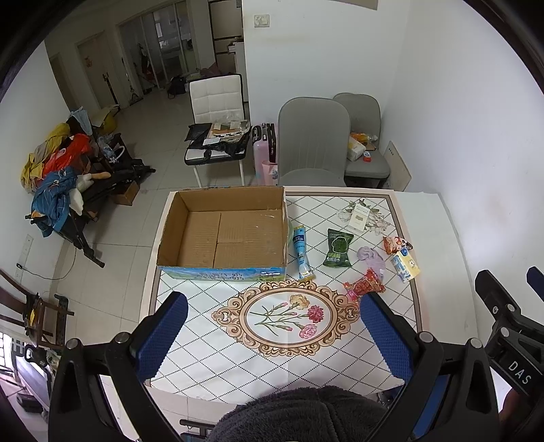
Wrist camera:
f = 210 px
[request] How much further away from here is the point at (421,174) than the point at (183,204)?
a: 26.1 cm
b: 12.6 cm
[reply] a
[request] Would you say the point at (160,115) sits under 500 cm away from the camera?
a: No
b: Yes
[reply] b
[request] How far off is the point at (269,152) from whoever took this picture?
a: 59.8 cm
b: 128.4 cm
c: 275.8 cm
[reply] b
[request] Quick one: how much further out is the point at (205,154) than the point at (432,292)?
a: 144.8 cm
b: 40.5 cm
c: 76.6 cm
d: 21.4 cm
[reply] c
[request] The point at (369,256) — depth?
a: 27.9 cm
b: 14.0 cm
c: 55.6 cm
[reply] c
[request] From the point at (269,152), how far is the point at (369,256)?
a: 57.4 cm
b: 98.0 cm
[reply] b
